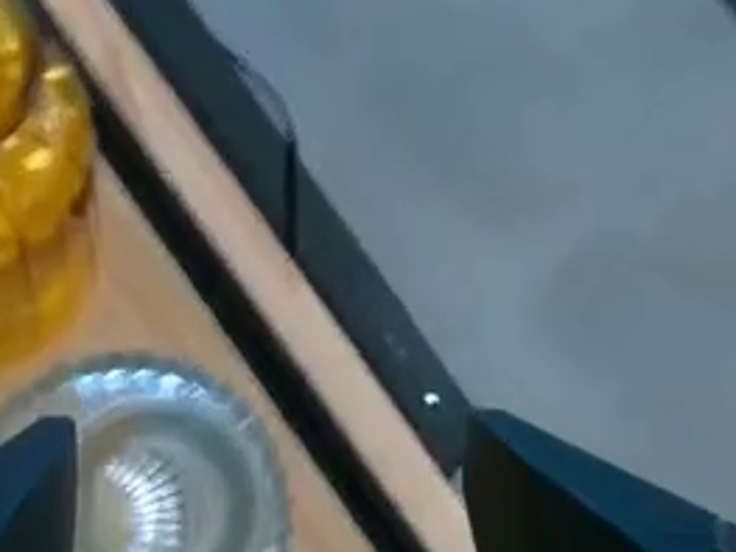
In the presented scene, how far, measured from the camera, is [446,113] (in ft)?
4.491

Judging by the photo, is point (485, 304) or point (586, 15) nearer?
point (485, 304)

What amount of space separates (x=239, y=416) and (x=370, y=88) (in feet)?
3.997

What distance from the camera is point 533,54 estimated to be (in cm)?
144.9

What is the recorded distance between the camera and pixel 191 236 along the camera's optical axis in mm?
285

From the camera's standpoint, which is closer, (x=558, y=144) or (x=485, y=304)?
(x=485, y=304)

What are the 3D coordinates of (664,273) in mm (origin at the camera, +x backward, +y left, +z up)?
(-1410, -416, 3)

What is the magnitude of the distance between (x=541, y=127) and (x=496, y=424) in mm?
1352

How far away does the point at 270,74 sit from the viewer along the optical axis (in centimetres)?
129.4

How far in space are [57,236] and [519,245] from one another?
1.202m

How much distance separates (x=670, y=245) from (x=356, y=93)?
508mm

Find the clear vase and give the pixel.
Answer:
(158, 525)

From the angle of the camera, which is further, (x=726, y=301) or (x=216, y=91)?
(x=726, y=301)

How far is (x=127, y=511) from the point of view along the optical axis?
14.4cm

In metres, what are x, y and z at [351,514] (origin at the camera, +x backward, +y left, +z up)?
(-0.253, 0.005, -0.066)

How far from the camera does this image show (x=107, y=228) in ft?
0.819

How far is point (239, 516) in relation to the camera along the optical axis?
14.7 centimetres

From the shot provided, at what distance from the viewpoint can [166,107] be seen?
310 millimetres
